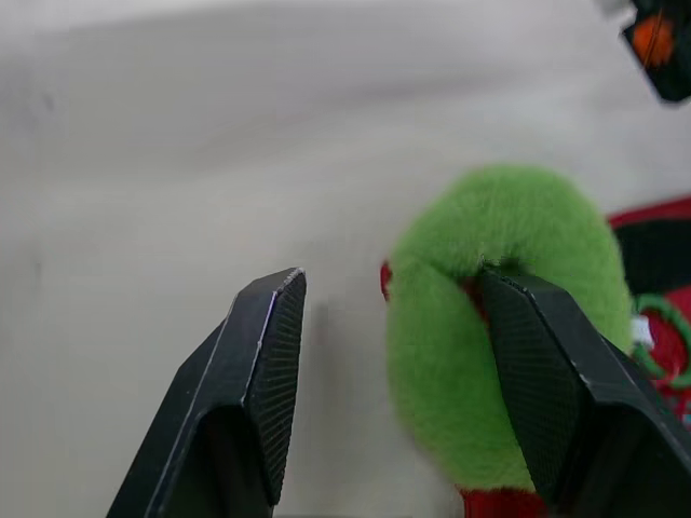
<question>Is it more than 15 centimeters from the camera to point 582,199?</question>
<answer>no</answer>
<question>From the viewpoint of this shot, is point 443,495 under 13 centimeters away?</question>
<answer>yes</answer>
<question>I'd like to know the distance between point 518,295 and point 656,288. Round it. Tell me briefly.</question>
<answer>About 7 centimeters, straight-line.</answer>
